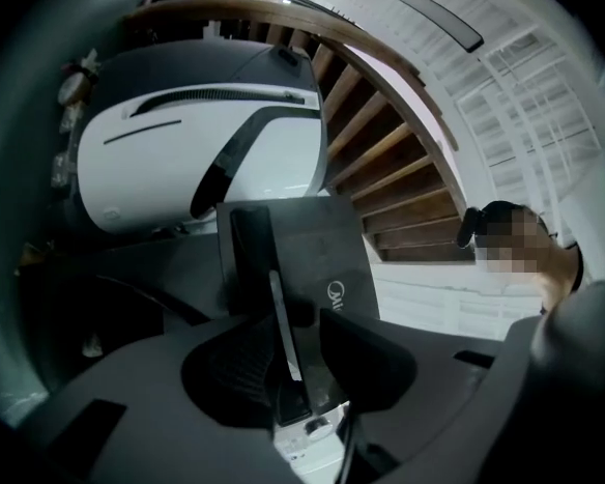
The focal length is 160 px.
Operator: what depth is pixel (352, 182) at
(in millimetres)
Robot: I'd say 1722 mm.
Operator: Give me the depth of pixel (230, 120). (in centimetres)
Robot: About 34.5 cm from the camera.
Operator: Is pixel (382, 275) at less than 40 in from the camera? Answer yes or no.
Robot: No
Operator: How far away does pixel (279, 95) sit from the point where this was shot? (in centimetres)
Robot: Close to 39.2 cm.
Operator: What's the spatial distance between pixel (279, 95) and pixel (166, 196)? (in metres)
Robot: roughly 0.470 m
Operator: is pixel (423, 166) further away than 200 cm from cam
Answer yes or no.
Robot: No
